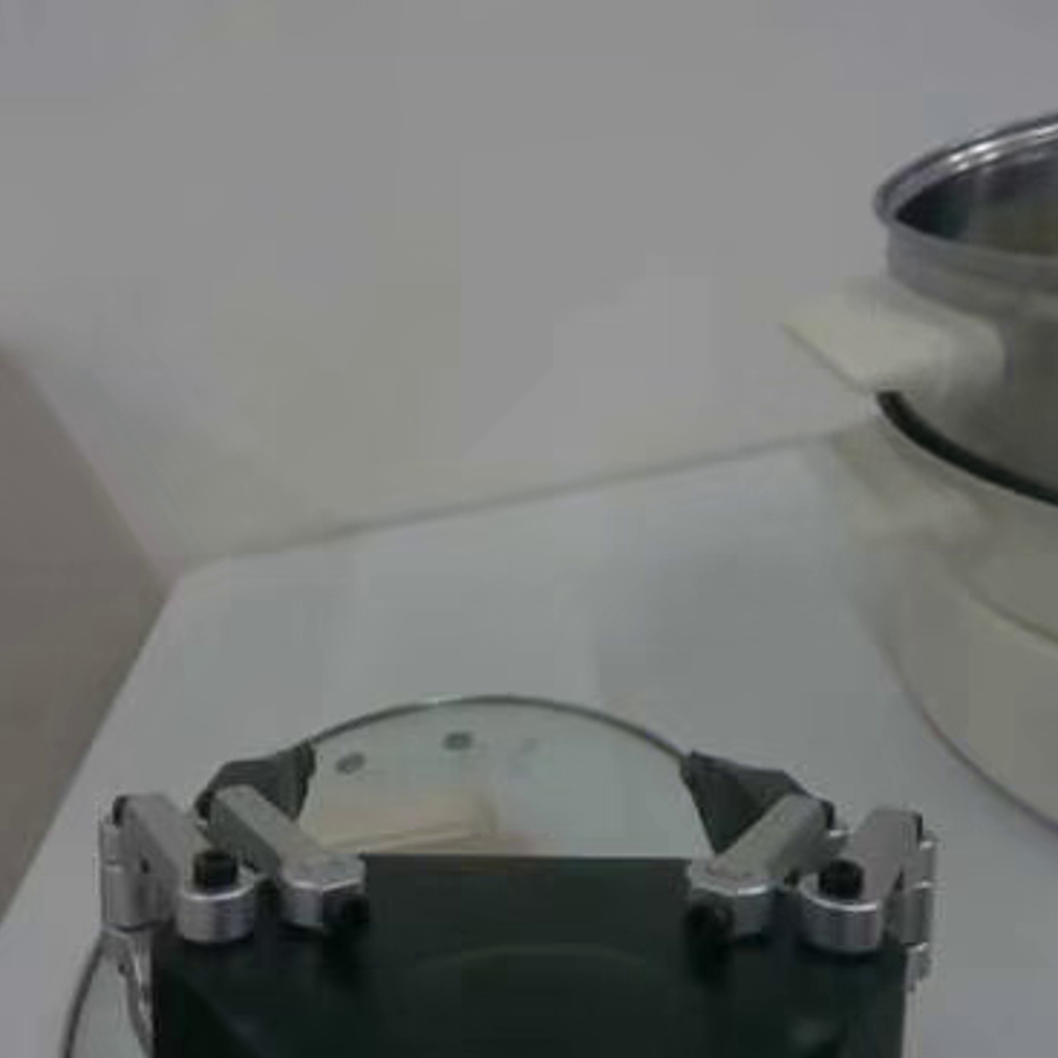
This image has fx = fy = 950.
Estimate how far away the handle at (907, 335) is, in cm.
30.7
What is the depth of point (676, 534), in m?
0.60
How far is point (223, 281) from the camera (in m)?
0.62
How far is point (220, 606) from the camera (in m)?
0.65
